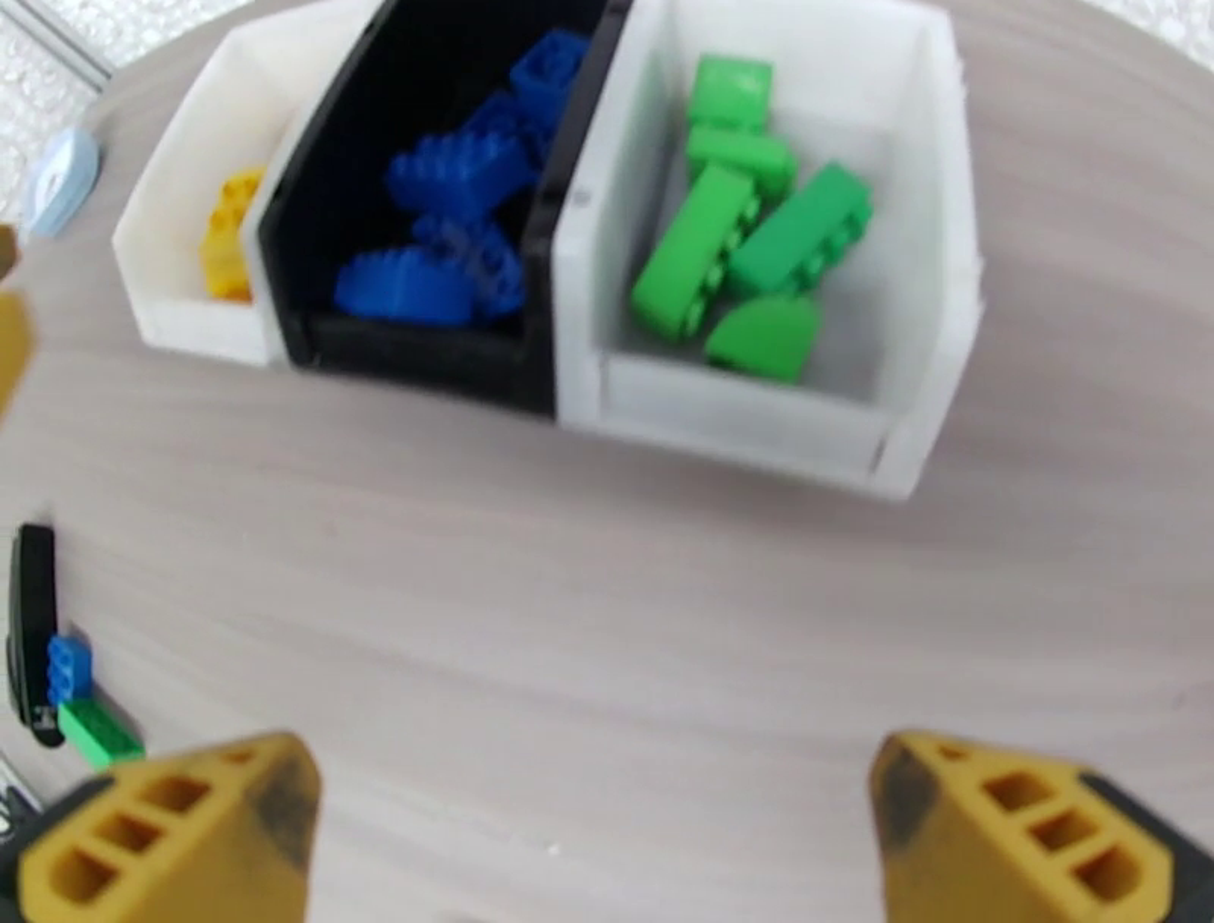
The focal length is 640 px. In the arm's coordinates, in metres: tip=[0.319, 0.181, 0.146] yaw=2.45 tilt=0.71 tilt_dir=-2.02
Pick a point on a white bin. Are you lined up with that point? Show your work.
White bin: pixel (870, 88)
Where the gripper would land if lowered straight down: (687, 678)
Gap right in the image ≈ 0.093 m
Gap up in the image ≈ 0.229 m
Image right, in the arm's axes = (cos(yaw), sin(yaw)) = (cos(2.45), sin(2.45)) = (-0.770, 0.638)
Image up, in the arm's axes = (-sin(yaw), cos(yaw)) = (-0.638, -0.770)
Move = gap right × image right + gap up × image up = 0.093 × (-0.770, 0.638) + 0.229 × (-0.638, -0.770) = (-0.218, -0.117) m
Goal = tip + move = (0.319, 0.181) + (-0.218, -0.117) = (0.101, 0.064) m
Length of the move = √((-0.218)² + (-0.117)²) = 0.247 m
Lined up (within 0.02 m)? 0.247 ≥ 0.02, so no
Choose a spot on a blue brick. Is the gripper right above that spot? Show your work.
Blue brick: pixel (410, 286)
Where the gripper would land if lowered straight down: (687, 678)
Gap right in the image ≈ -0.088 m
Gap up in the image ≈ 0.134 m
Image right, in the arm's axes = (cos(yaw), sin(yaw)) = (cos(2.45), sin(2.45)) = (-0.770, 0.638)
Image up, in the arm's axes = (-sin(yaw), cos(yaw)) = (-0.638, -0.770)
Move = gap right × image right + gap up × image up = -0.088 × (-0.770, 0.638) + 0.134 × (-0.638, -0.770) = (-0.018, -0.159) m
Goal = tip + move = (0.319, 0.181) + (-0.018, -0.159) = (0.301, 0.022) m
Length of the move = √((-0.018)² + (-0.159)²) = 0.160 m
Lined up (within 0.02 m)? 0.160 ≥ 0.02, so no
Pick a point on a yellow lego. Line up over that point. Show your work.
Yellow lego: pixel (225, 274)
Where the gripper would land if lowered straight down: (687, 678)
Gap right in the image ≈ -0.191 m
Gap up in the image ≈ 0.161 m
Image right, in the arm's axes = (cos(yaw), sin(yaw)) = (cos(2.45), sin(2.45)) = (-0.770, 0.638)
Image up, in the arm's axes = (-sin(yaw), cos(yaw)) = (-0.638, -0.770)
Move = gap right × image right + gap up × image up = -0.191 × (-0.770, 0.638) + 0.161 × (-0.638, -0.770) = (0.044, -0.246) m
Goal = tip + move = (0.319, 0.181) + (0.044, -0.246) = (0.363, -0.065) m
Length of the move = √(0.044² + (-0.246)²) = 0.250 m
Lined up before the move (within 0.02 m)? 0.250 ≥ 0.02, so no
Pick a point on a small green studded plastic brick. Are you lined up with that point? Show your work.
Small green studded plastic brick: pixel (730, 94)
Where the gripper would land if lowered straight down: (687, 678)
Gap right in the image ≈ 0.030 m
Gap up in the image ≈ 0.217 m
Image right, in the arm's axes = (cos(yaw), sin(yaw)) = (cos(2.45), sin(2.45)) = (-0.770, 0.638)
Image up, in the arm's axes = (-sin(yaw), cos(yaw)) = (-0.638, -0.770)
Move = gap right × image right + gap up × image up = 0.030 × (-0.770, 0.638) + 0.217 × (-0.638, -0.770) = (-0.162, -0.148) m
Goal = tip + move = (0.319, 0.181) + (-0.162, -0.148) = (0.157, 0.033) m
Length of the move = √((-0.162)² + (-0.148)²) = 0.219 m
Lined up (within 0.02 m)? 0.219 ≥ 0.02, so no
